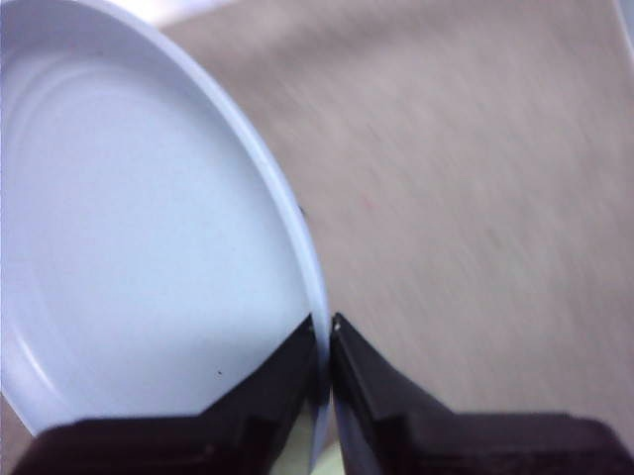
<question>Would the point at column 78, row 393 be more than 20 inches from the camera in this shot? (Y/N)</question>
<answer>N</answer>
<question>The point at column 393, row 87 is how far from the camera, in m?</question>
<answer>approximately 0.520 meters</answer>
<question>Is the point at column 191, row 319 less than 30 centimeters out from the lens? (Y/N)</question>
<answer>Y</answer>
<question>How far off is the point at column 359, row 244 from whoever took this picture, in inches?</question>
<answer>approximately 17.1 inches</answer>
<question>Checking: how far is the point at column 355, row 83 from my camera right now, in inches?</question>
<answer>approximately 20.8 inches</answer>
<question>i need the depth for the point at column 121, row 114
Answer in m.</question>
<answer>approximately 0.146 meters</answer>
